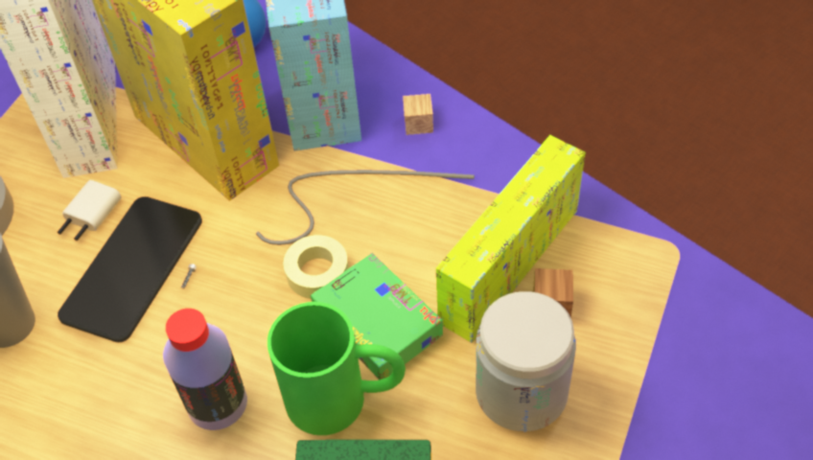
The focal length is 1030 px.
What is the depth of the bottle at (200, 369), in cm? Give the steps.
True span ≈ 4.9 cm
Opposite edges: (171, 380), (233, 357)
Apparent span = √((233 - 171)² + (380 - 357)²) = 66 px
Depth = focal length × true span / apparent span = 1030 × 4.9 / 66 = 76.5 cm
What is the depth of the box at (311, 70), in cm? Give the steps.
True span ≈ 6.7 cm
Opposite edges: (279, 75), (352, 66)
Apparent span = √((352 - 279)² + (75 - 66)²) = 74 px
Depth = focal length × true span / apparent span = 1030 × 6.7 / 74 = 93.3 cm
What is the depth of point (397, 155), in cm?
101.5
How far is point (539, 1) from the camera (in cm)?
214.8
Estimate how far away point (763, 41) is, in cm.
204.6
